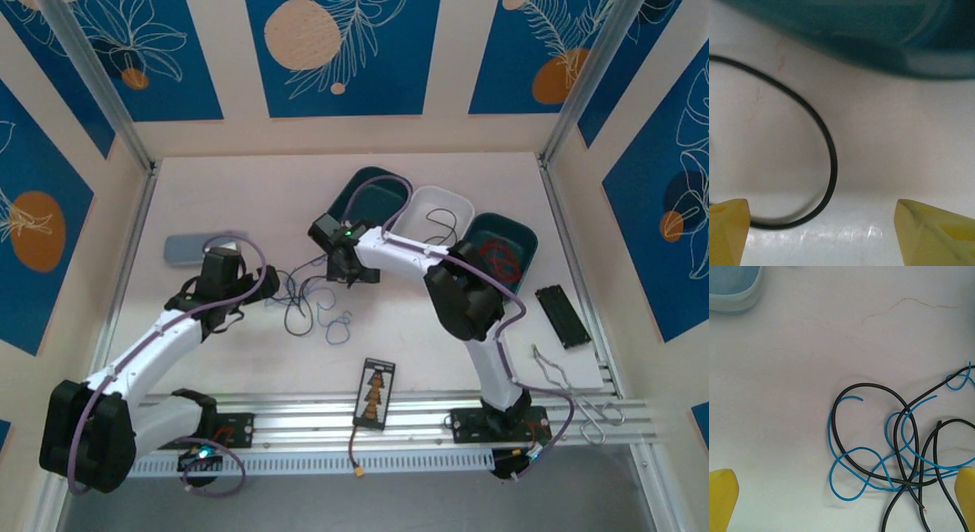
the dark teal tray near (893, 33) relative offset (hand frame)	Right by 3.2 centimetres; up by 6.8 centimetres; forward by 4.1 centimetres.
